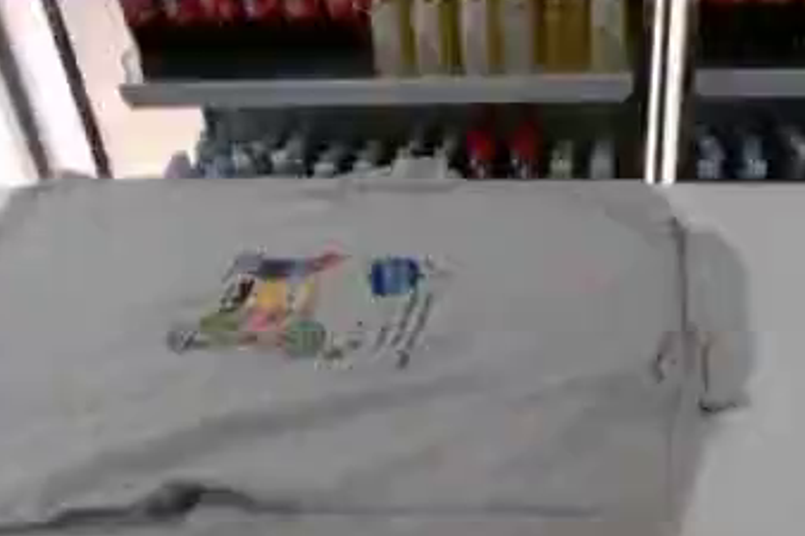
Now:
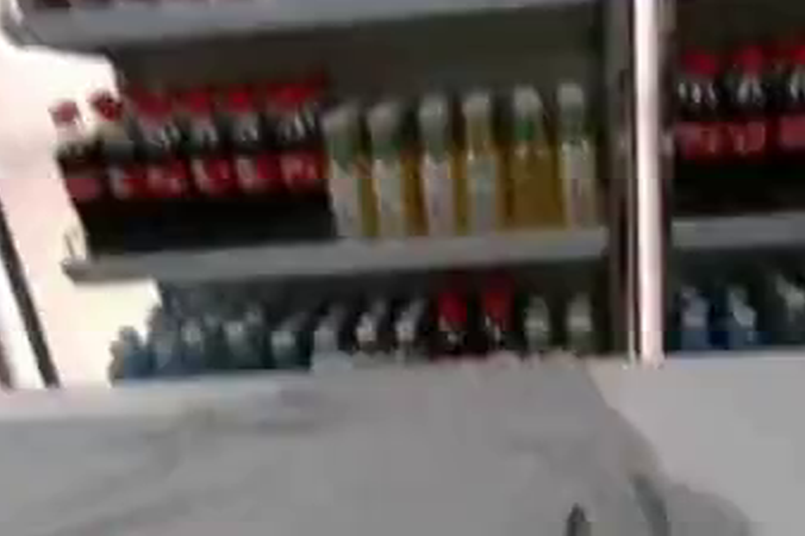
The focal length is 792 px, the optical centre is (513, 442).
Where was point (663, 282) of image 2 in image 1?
[683, 128]
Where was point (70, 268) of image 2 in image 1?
[126, 91]
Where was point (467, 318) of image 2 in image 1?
[497, 154]
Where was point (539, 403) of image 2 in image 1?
[551, 213]
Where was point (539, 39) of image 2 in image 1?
out of view
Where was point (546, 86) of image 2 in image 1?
out of view
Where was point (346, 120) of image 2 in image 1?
out of view
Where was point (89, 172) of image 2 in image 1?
out of view
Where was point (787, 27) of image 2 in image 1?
out of view
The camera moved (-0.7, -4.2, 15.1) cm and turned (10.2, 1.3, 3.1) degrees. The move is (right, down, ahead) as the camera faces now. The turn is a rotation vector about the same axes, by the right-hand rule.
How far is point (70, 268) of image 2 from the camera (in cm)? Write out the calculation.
Match in image 1: (126, 91)
Lens distortion: small
With the camera's turn undone = (126, 91) rotated by (-10.2, -1.3, -3.1) degrees = (113, 266)
Disparity in x = 113 - 70 = 43 px
Pixels from centre = 113 - 513 = -400 px
Depth = (focal length * move right - pixels from centre * move ahead) / disparity = (792 * (-0.7) - (-400) * 15.1) / 43 = (-554.4 - (-6040)) / 43 = 5485.6 / 43 = 127.6 cm
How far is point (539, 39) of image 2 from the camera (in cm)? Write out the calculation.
Match in image 1: out of view, so can't triangulate
Depth ≈ 139.9 cm
